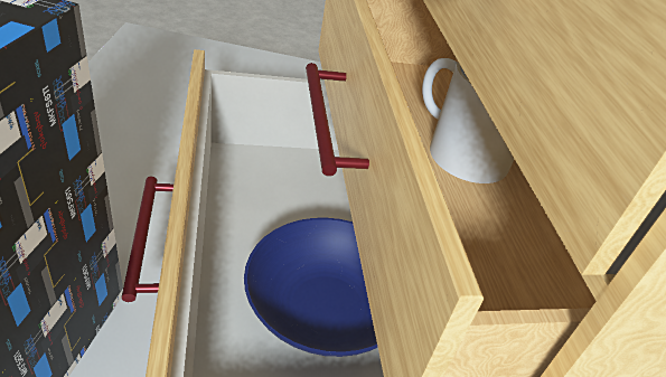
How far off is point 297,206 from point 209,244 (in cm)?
11.6

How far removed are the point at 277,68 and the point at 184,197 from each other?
51.6cm

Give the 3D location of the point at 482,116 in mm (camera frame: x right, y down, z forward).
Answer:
(132, -63, 464)

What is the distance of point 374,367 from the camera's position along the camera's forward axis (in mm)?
503

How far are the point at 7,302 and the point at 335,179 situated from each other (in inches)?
16.05

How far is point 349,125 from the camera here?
1.536ft

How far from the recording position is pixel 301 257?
1.891ft

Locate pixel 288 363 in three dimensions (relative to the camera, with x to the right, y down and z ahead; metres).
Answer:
(-0.040, 0.159, 0.495)

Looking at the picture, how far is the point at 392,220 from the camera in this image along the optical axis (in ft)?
1.095

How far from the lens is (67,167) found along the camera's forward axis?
0.394 meters

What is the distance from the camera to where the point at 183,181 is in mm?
472

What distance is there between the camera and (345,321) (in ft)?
1.749

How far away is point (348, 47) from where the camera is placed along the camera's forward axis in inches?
19.10

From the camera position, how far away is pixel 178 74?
865mm

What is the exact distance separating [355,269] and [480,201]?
164 mm

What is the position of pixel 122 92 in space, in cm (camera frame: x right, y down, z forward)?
(-29.7, -13.7, 80.5)
